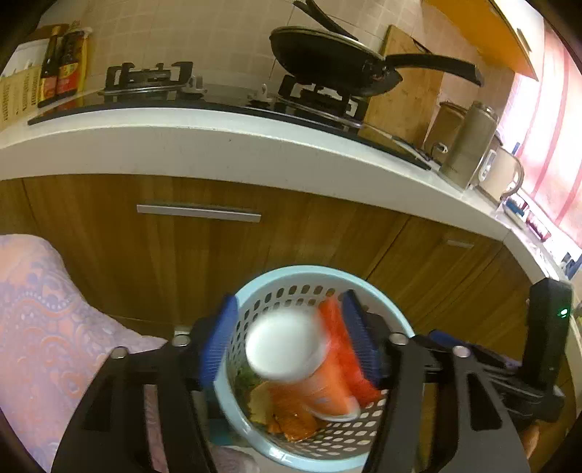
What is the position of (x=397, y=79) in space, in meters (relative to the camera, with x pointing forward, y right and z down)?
(0.333, 0.220, -0.330)

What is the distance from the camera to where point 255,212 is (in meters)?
0.252

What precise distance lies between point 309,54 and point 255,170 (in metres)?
0.299

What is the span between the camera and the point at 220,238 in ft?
0.890

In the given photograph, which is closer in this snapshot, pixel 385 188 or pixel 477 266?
pixel 385 188

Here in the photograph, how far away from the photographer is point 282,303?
0.330m

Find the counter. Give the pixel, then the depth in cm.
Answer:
[255, 146], 18.5 cm

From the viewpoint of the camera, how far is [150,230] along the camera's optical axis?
0.238 meters

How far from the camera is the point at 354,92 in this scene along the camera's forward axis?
1.221 ft

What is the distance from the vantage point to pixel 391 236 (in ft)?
1.088

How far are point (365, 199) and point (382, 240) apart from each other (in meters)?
0.114

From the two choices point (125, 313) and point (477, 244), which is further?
point (477, 244)

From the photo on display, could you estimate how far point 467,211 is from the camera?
0.303 m

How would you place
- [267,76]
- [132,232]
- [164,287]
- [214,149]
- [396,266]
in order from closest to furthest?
[214,149]
[132,232]
[164,287]
[396,266]
[267,76]

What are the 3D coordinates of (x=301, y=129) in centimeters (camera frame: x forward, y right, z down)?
(24.2, 1.3, -13.2)

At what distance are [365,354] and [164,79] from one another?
0.541m

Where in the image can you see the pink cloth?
[47,309]

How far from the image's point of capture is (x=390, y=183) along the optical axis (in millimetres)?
239

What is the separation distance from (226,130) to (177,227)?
5.35 inches
